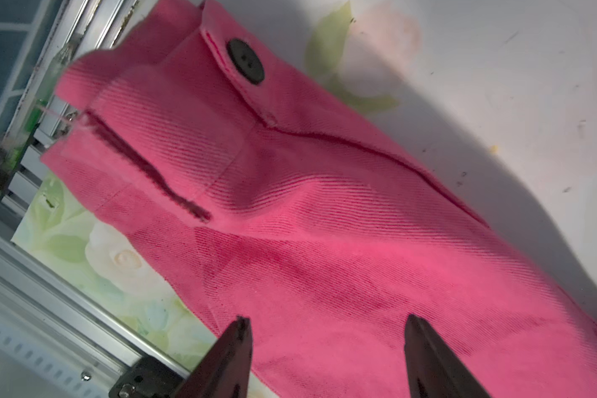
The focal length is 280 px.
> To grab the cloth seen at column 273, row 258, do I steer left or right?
left
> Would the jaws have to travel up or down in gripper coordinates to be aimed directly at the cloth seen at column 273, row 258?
down
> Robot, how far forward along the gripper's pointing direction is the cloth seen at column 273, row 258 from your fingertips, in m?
0.069
